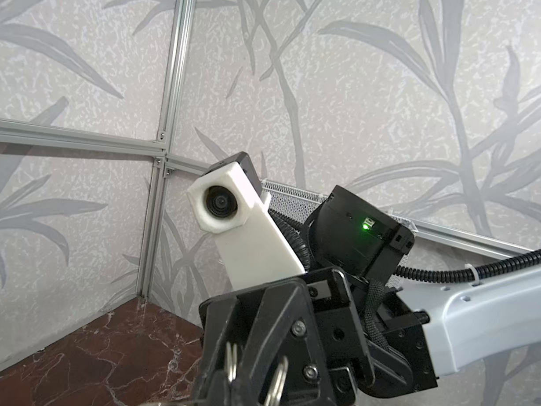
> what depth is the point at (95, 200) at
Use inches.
24.0
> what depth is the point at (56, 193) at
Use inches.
20.4
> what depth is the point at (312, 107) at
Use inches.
26.6
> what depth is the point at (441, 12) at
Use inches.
23.8
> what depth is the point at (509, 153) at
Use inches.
23.3
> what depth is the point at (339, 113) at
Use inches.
26.1
